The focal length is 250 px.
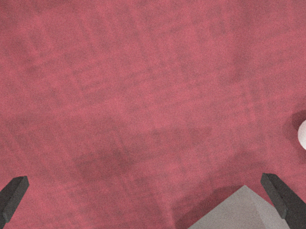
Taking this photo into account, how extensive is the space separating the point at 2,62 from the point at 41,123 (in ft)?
0.140

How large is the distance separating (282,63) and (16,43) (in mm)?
150

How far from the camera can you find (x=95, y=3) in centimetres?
12.9

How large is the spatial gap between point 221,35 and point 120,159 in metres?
0.101

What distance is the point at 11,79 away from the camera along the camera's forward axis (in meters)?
0.147

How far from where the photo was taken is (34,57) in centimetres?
14.1

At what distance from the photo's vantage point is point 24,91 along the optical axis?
0.494ft

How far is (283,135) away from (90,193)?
139mm

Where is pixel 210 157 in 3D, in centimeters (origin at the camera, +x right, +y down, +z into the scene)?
(3.9, 2.9, 17.1)

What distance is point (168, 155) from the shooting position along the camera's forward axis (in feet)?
0.559

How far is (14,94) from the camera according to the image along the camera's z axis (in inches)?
5.95

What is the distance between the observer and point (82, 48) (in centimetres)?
13.9

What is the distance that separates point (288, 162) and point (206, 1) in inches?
4.70

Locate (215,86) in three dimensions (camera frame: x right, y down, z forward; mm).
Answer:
(37, -17, 149)

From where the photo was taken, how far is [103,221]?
197 mm

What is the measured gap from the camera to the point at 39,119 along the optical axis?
0.520 ft

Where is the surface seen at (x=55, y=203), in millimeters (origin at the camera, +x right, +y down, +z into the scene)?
(-74, 68, 190)
